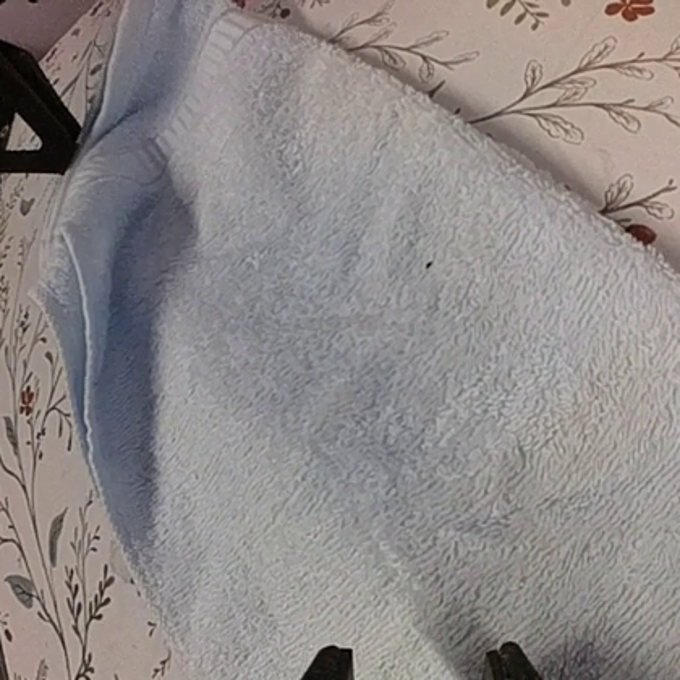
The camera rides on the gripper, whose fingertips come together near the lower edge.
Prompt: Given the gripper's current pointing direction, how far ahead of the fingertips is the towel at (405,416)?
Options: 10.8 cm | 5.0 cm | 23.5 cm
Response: 5.0 cm

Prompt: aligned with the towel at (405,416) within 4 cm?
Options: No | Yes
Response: Yes

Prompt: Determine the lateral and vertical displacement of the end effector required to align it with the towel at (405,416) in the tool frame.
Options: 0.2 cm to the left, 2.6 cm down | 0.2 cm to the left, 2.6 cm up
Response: 0.2 cm to the left, 2.6 cm up

